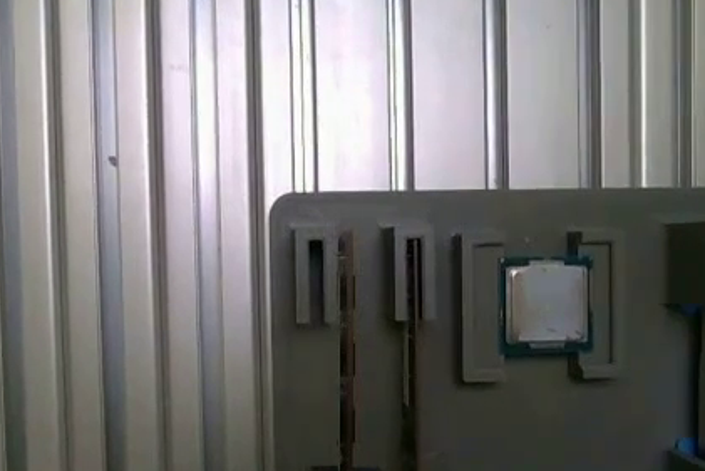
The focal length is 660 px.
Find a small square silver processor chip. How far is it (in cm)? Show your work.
Position in the image: (548, 297)
Endpoints: (546, 260), (546, 347)
Span in pixels = 347 - 260 = 87 px
Physical span ≈ 3.3 cm
Depth = focal length * physical span / span in pixels = 660 * 3.3 / 87 = 25.0 cm
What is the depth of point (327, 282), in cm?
25.3
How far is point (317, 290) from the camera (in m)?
0.256
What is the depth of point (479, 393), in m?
0.263
